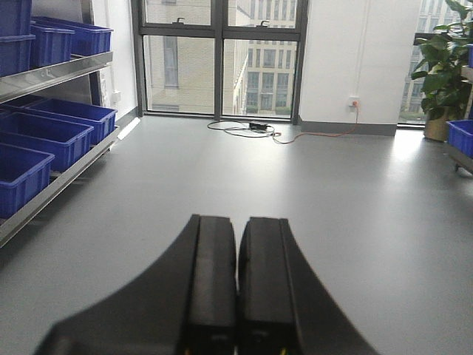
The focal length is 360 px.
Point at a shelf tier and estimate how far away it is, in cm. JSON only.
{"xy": [20, 84], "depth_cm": 150.3}
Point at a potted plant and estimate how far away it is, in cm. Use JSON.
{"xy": [446, 89], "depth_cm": 323.1}
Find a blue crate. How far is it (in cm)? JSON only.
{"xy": [24, 188], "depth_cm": 151.2}
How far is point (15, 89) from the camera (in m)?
1.472
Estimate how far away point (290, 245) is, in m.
0.107
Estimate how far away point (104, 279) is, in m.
1.470
